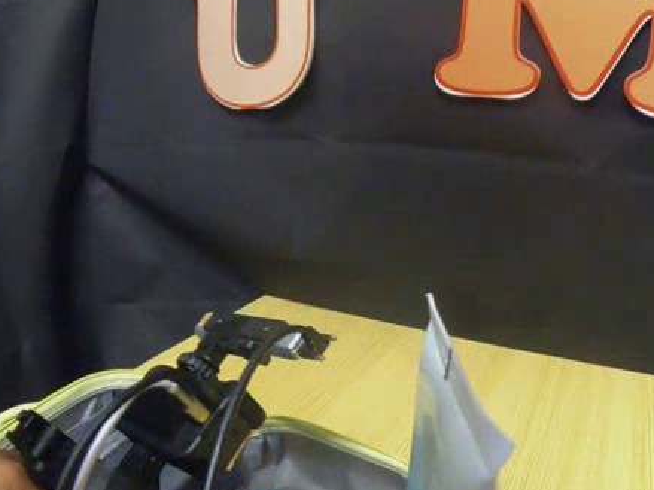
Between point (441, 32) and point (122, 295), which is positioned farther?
point (122, 295)

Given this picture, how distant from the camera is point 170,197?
33.40 inches

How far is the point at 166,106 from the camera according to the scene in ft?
2.536

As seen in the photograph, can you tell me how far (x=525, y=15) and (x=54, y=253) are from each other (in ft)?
3.033

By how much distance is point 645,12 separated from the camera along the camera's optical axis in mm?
351

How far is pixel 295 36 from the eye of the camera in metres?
0.594

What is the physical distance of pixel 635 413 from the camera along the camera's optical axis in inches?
17.78

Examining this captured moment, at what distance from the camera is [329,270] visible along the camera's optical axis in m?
0.725

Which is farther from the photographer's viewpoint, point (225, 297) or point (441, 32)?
point (225, 297)

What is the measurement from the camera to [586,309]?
0.529 m

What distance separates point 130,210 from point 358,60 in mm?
591

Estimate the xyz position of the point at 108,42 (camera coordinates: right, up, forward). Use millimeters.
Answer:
(-465, 469, 817)

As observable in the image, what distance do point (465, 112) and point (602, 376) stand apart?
42.5cm

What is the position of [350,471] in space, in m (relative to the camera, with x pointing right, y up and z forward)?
(0.013, -0.227, 0.384)

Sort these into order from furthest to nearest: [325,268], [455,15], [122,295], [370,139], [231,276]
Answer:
1. [122,295]
2. [231,276]
3. [325,268]
4. [370,139]
5. [455,15]

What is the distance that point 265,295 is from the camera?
83.6 centimetres

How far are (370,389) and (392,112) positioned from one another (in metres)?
0.388

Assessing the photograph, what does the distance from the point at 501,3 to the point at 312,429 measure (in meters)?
0.531

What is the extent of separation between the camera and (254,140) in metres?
0.694

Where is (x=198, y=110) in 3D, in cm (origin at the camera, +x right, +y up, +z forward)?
(-21.4, 24.6, 73.2)

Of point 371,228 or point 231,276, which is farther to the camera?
point 231,276

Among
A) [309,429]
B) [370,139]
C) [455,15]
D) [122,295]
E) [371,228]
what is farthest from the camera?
[122,295]

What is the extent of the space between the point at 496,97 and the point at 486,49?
0.209ft
